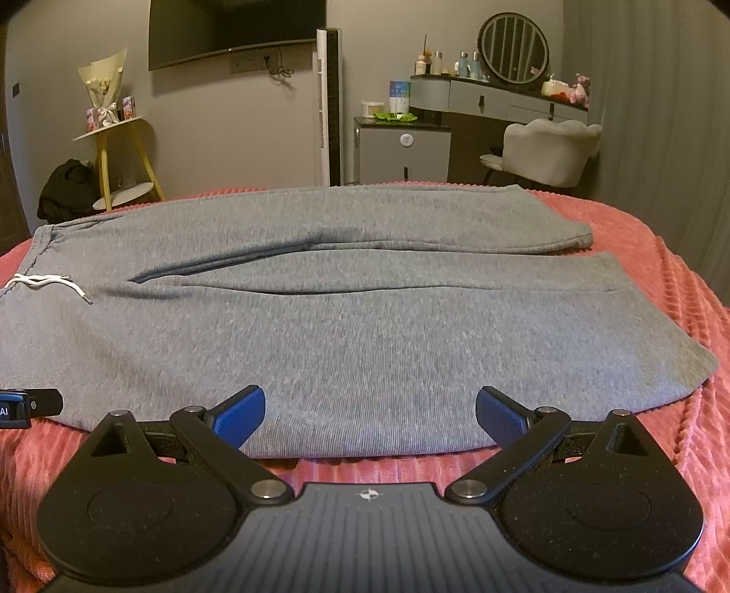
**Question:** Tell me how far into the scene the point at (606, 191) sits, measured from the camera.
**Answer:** Around 124 centimeters.

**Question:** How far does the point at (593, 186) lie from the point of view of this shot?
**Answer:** Around 132 centimeters.

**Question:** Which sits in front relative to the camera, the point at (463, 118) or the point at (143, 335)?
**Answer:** The point at (143, 335).

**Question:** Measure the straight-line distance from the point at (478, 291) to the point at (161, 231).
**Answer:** Around 45 centimeters.

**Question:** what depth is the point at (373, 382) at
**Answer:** Around 25 centimeters.

